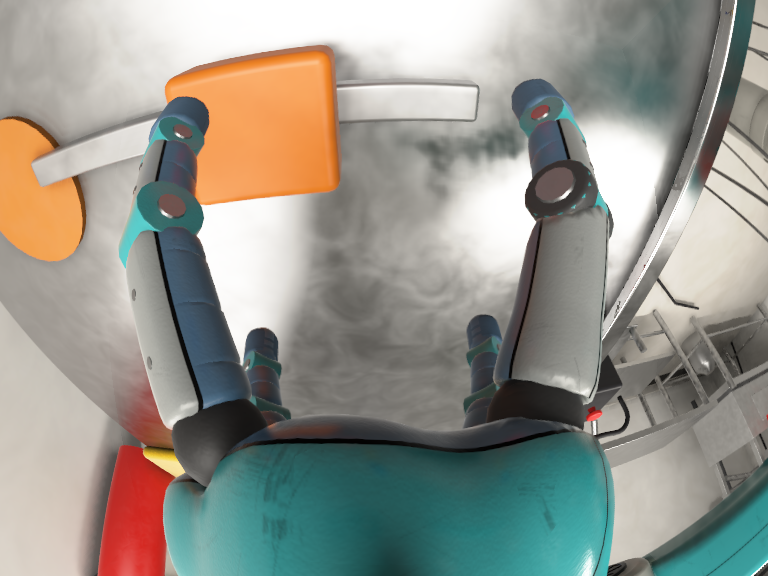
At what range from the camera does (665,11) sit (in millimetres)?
165

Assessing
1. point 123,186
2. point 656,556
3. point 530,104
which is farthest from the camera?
point 123,186

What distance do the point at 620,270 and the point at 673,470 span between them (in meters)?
3.771

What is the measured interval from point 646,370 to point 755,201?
1437 mm

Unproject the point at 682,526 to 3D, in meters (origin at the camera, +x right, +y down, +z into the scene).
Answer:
(2.839, 2.269, 1.928)

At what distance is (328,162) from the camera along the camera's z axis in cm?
19.7

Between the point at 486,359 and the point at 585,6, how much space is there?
27.3 centimetres

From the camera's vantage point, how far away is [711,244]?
161.2 cm

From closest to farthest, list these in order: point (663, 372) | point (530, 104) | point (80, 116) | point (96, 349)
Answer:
point (530, 104)
point (80, 116)
point (96, 349)
point (663, 372)

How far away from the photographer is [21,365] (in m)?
0.479

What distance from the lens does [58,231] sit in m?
0.261

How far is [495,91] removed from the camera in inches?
9.17

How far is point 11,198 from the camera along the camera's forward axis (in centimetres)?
21.9

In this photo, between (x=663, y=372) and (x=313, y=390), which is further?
(x=663, y=372)

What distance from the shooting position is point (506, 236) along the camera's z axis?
335 mm

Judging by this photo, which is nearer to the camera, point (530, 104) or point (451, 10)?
point (530, 104)

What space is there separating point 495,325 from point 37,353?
0.962m

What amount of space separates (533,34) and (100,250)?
0.456 meters

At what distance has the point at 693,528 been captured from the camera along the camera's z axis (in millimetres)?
170

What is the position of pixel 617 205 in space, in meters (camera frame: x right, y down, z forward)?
(0.250, -0.088, 0.313)

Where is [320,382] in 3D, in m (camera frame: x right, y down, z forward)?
(-0.092, 0.138, 0.495)

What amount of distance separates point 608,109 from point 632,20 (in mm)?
88

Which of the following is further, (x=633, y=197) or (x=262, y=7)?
(x=633, y=197)
